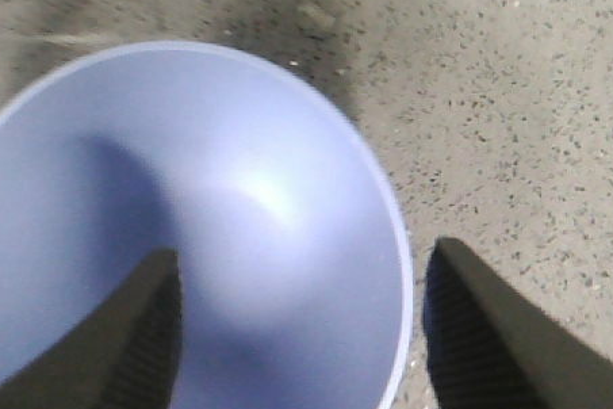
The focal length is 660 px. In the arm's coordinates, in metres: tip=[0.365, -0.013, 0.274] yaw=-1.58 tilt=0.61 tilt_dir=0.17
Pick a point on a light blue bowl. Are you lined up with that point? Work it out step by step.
Light blue bowl: at (190, 146)
Where the gripper would land, going straight down: (351, 283)
Offset right in the image ≈ -0.060 m
Offset up in the image ≈ 0.052 m
Image right, in the arm's axes = (cos(yaw), sin(yaw)) = (cos(-1.58), sin(-1.58)) = (-0.009, -1.000)
Image up, in the arm's axes = (-sin(yaw), cos(yaw)) = (1.000, -0.009)
Move = offset right × image right + offset up × image up = -0.060 × (-0.009, -1.000) + 0.052 × (1.000, -0.009) = (0.053, 0.060) m
New position = tip + move = (0.365, -0.013) + (0.053, 0.060) = (0.418, 0.047) m
Length of the move = √(0.053² + 0.060²) = 0.080 m
Lined up (within 0.02 m)? 0.080 ≥ 0.02, so no
